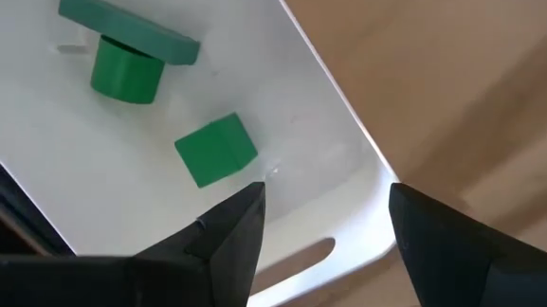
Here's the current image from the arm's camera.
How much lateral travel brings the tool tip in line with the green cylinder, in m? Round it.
Left 0.11 metres
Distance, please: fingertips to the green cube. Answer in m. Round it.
0.10 metres
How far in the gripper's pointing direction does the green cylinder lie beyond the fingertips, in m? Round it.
0.09 metres
